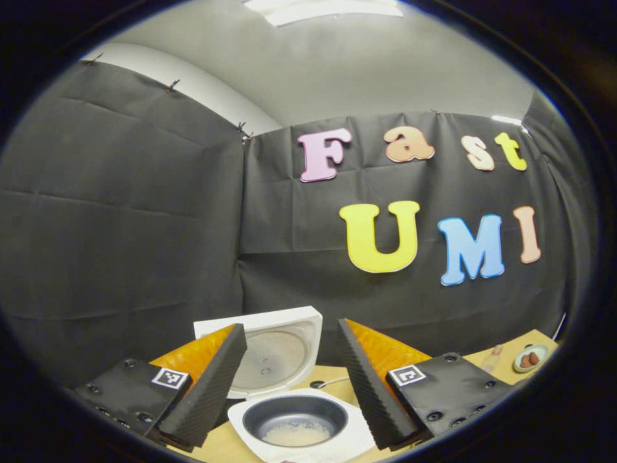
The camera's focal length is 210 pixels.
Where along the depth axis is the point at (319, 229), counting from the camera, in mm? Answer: 929 millimetres.
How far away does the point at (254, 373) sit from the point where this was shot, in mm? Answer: It's 326 millimetres away.
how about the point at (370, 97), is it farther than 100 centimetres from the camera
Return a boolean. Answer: True
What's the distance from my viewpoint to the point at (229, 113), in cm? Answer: Maybe 190.1 centimetres.
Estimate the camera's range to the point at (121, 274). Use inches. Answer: The camera is 18.0 inches from the point at (121, 274).
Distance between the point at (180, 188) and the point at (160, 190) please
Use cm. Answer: approx 11.0 centimetres
